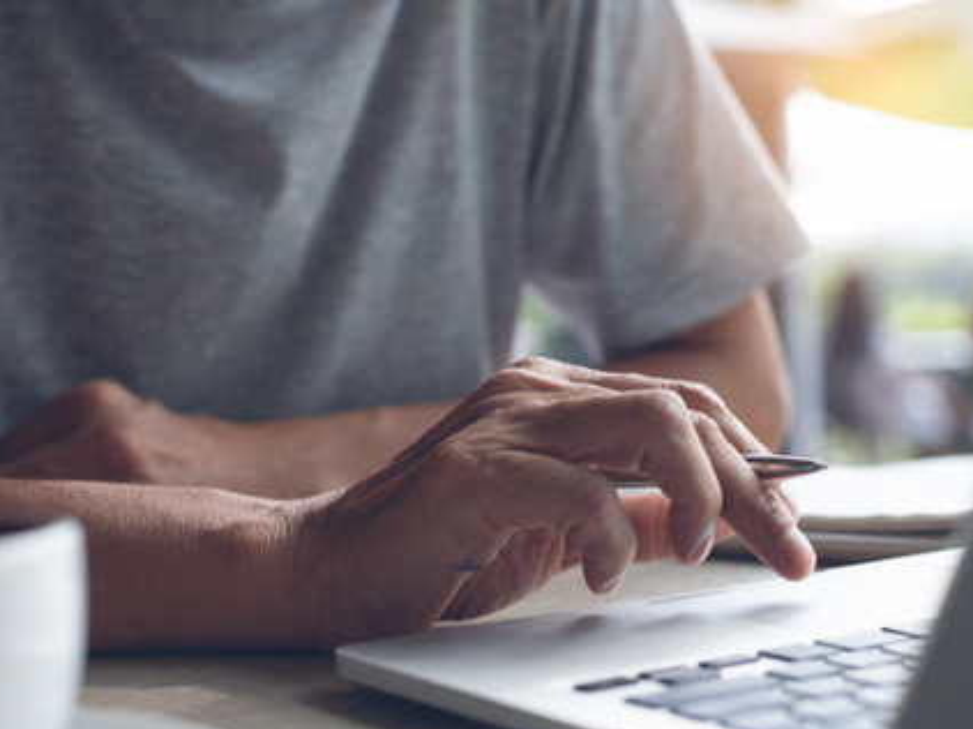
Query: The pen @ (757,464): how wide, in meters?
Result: 0.009 meters
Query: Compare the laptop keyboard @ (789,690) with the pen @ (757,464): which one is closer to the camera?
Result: The laptop keyboard
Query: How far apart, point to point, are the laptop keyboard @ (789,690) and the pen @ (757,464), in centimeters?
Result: 17.9 centimeters
